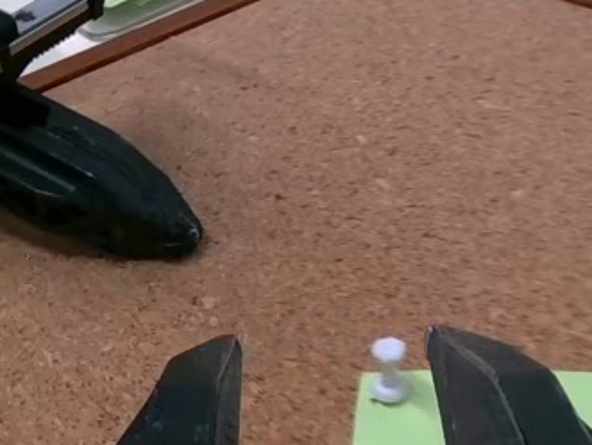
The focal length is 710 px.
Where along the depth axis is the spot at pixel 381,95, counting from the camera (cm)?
23.8cm
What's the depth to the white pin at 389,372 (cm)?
13.7cm
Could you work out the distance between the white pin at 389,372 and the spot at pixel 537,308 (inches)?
1.6in
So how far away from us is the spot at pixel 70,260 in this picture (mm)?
196mm
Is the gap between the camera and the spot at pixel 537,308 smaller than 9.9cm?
no
